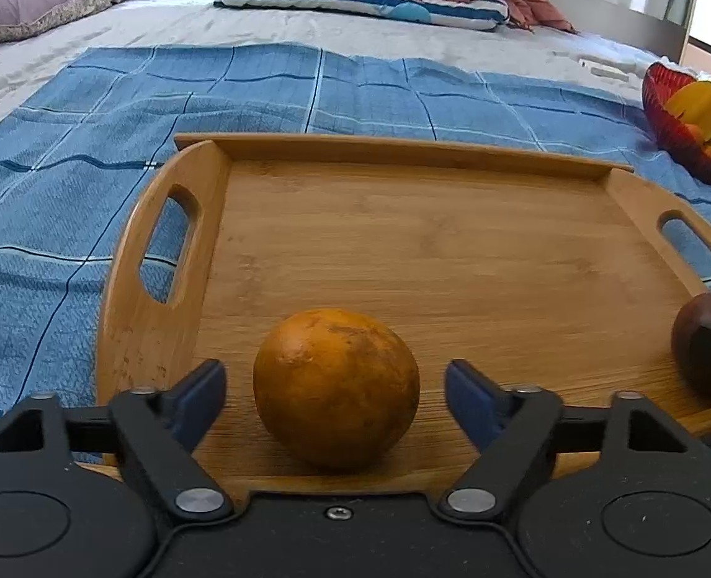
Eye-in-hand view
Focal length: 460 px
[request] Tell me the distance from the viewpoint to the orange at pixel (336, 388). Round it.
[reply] About 13 cm.
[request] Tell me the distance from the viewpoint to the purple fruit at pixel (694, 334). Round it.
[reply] About 17 cm.
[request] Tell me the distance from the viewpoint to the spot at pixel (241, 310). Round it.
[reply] About 20 cm.
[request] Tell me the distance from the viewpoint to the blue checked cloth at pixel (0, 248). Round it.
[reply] About 22 cm.
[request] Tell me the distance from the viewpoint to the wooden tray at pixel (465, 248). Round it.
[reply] About 26 cm.
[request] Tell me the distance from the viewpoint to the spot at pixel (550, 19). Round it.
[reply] About 121 cm.
